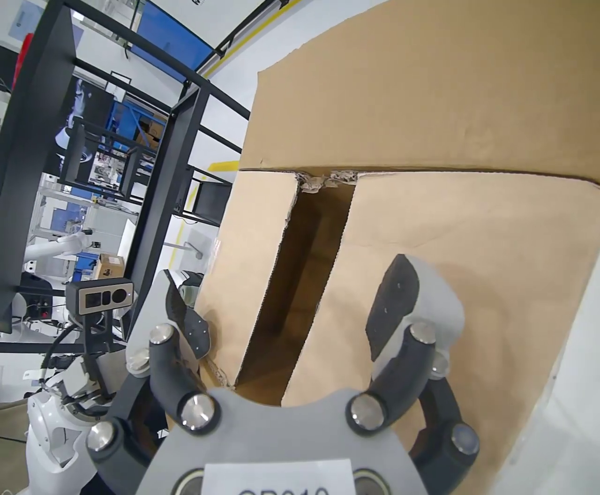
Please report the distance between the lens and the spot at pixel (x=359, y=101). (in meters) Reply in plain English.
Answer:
The spot at pixel (x=359, y=101) lies at roughly 0.166 m from the camera.
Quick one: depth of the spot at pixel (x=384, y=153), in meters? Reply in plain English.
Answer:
The spot at pixel (x=384, y=153) is at a depth of 0.146 m.
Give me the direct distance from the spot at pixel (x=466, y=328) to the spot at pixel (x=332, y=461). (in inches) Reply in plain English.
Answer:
The distance separating the spot at pixel (x=466, y=328) and the spot at pixel (x=332, y=461) is roughly 3.5 in.
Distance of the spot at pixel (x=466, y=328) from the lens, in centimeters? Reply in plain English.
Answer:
From where the picture was taken, the spot at pixel (x=466, y=328) is about 10.1 cm away.
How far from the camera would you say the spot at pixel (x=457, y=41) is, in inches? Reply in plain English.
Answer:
The camera is separated from the spot at pixel (x=457, y=41) by 4.6 in.
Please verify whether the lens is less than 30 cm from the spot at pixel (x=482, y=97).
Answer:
yes
